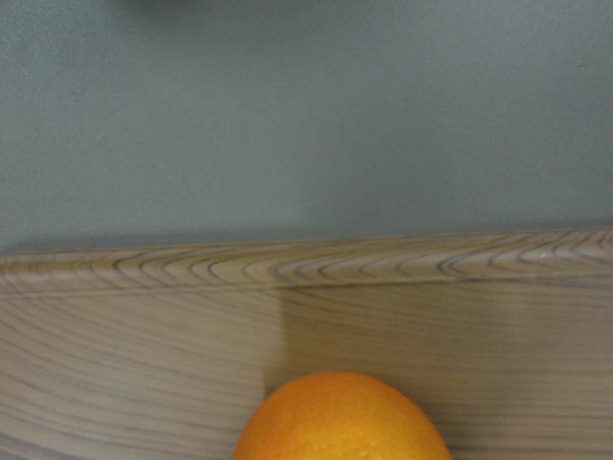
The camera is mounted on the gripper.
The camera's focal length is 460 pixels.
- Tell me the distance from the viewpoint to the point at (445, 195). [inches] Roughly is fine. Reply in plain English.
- The depth of the point at (445, 195) is 7in.
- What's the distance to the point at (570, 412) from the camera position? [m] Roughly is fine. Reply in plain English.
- From where the picture was taken, the point at (570, 412) is about 0.16m away.
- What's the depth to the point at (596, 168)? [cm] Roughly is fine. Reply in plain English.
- From where the picture was taken, the point at (596, 168) is about 17cm away.
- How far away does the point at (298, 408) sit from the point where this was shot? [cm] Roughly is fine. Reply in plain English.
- The depth of the point at (298, 408) is 13cm.
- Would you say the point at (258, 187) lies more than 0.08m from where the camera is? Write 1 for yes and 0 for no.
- 1
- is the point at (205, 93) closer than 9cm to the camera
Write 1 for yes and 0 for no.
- 0
